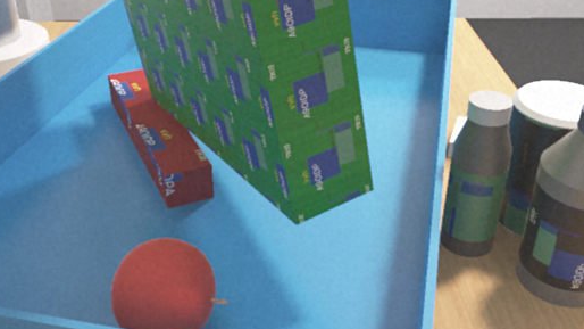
How far does the bottle located at column 477, row 175 sit from the box located at column 248, row 36 in m? A rough figure will do. Digits only. 0.20
camera to the bottle located at column 477, row 175 distance pls
(in m) A rough figure will do. Digits only. 0.49
Guess how far point column 10, row 156 is from the lens. (in m) A rough figure will do. Digits only. 0.64
What's the camera depth reading for point column 572, row 165 in m? A rough figure will do. Digits only. 0.44
What depth does the camera see point column 442, row 133 at in m? A rough figure will do. Digits only. 0.54
what is distance of the box located at column 248, row 36 to the camera
(in m) A rough figure will do. Digits only. 0.38
